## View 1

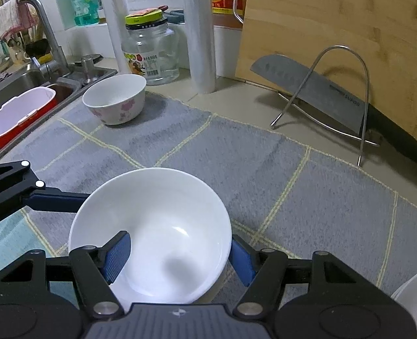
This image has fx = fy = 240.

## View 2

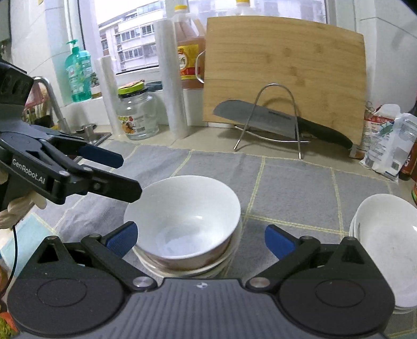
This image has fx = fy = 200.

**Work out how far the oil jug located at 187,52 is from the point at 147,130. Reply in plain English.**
Roughly 230mm in a straight line.

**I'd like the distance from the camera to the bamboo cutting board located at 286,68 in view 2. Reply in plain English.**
I'd estimate 338mm.

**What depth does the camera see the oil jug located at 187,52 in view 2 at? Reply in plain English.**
It's 440mm away.

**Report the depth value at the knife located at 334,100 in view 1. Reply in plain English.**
About 282mm.

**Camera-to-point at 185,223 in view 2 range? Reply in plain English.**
I'd estimate 196mm.

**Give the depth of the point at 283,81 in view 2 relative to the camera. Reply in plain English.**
About 348mm.

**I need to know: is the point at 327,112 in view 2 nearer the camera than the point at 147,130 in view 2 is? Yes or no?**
yes

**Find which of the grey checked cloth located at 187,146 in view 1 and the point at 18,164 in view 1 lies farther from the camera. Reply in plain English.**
The grey checked cloth located at 187,146 in view 1 is further.

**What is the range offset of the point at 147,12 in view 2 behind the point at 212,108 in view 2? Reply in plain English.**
Depth difference is 127mm.

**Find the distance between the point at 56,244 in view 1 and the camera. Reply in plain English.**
Approximately 226mm.

